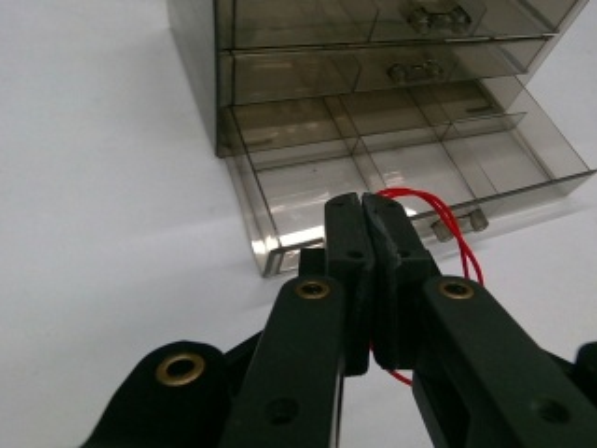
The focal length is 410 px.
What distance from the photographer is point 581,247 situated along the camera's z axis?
252 mm

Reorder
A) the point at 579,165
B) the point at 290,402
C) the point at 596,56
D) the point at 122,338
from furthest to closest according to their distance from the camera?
the point at 596,56, the point at 579,165, the point at 122,338, the point at 290,402

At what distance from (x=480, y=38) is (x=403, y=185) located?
0.10 m

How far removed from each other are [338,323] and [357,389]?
134 mm

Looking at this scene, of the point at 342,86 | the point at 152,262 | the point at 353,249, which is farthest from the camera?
the point at 342,86

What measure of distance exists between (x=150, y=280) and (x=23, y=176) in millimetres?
90

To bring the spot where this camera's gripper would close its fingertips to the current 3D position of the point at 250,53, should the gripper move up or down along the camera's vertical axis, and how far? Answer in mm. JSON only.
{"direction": "up", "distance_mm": 88}

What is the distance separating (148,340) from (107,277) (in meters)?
0.04

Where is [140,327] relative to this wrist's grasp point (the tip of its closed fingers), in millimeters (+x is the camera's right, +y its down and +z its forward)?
(-89, 39, 74)

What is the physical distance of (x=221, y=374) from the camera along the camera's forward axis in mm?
62

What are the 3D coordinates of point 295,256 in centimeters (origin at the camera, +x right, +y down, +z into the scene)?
(-0.1, 1.6, 19.6)

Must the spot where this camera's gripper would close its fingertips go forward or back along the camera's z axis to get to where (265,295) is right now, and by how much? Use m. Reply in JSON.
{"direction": "forward", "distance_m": 0.091}

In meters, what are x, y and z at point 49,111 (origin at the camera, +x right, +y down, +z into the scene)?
(-0.143, -0.065, 0.245)

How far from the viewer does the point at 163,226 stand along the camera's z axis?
216 millimetres

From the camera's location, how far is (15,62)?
0.26m

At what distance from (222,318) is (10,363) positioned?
0.276 feet

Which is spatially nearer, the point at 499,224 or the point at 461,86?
the point at 499,224

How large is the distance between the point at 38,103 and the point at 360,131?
0.19 meters

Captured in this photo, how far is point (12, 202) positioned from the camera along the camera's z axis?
21.0cm

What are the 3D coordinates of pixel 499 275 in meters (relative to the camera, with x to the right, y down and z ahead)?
(0.118, 0.030, 0.229)

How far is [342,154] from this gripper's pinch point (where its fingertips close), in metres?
0.15

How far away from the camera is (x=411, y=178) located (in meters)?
0.26

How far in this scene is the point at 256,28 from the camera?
18.2cm

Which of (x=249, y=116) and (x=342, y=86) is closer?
(x=342, y=86)

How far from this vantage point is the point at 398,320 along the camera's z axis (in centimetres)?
8.2

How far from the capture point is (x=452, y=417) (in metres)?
0.07

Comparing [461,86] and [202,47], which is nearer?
[202,47]
